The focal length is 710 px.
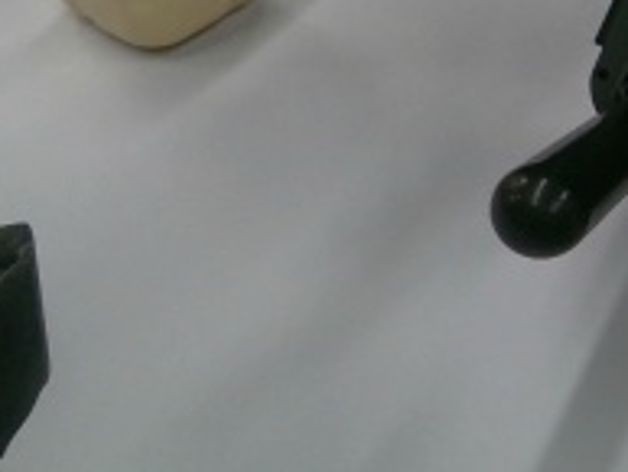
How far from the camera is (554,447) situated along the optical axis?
20.1cm

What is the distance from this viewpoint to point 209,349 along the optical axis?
22.1 cm

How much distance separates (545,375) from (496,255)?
0.047 metres

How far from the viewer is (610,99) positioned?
0.182 meters

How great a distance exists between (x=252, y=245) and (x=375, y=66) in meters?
0.114

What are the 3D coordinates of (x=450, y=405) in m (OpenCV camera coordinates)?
(0.040, 0.049, 0.209)

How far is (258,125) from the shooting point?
0.944ft

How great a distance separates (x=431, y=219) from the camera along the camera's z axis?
255 mm

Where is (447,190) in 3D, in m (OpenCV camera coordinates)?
(0.050, -0.017, 0.265)

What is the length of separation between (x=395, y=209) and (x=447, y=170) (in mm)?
30

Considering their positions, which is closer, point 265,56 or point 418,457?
point 418,457

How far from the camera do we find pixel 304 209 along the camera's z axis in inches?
10.16

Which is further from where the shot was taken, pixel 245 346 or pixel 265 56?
pixel 265 56

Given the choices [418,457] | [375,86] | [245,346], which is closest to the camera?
[418,457]

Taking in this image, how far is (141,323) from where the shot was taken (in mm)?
227

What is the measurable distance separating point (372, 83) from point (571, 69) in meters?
0.089

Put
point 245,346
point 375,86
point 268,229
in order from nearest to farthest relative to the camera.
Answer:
point 245,346
point 268,229
point 375,86

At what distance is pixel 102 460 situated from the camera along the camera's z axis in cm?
19.9

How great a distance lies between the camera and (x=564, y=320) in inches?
8.97

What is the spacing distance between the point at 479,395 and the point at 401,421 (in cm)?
2.5

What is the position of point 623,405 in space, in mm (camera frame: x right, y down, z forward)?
(91, 49, 210)

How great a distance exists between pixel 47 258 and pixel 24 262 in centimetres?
16.8

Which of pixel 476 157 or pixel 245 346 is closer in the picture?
pixel 245 346
